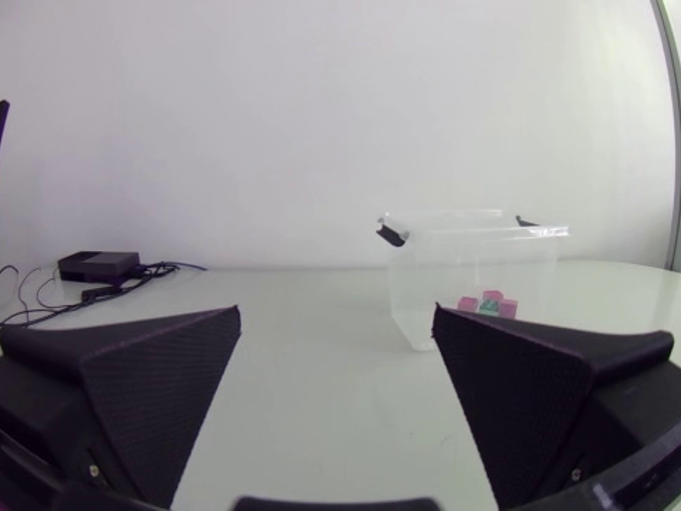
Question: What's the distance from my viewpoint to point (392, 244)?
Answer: 42.5 centimetres.

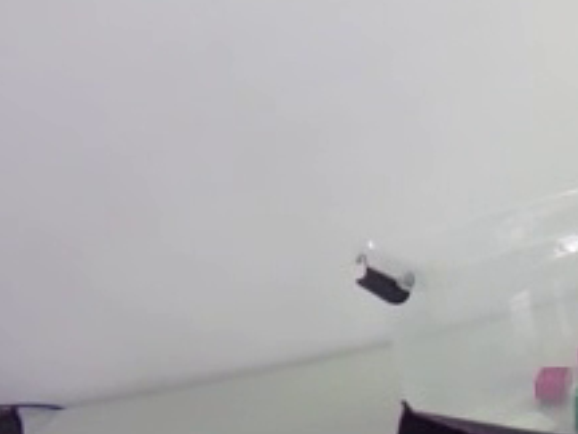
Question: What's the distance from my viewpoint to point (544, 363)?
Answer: 41.0 centimetres.

